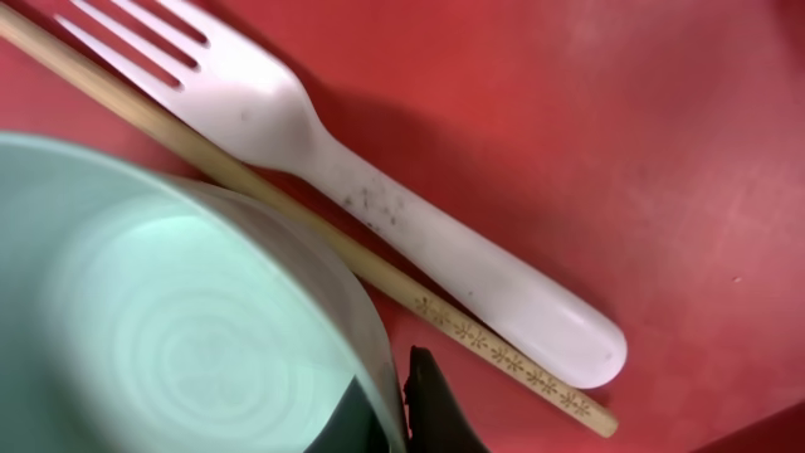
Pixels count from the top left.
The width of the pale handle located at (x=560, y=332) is 1.6 cm.
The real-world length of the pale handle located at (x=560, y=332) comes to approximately 10.2 cm.
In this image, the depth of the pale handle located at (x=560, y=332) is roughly 11.1 cm.
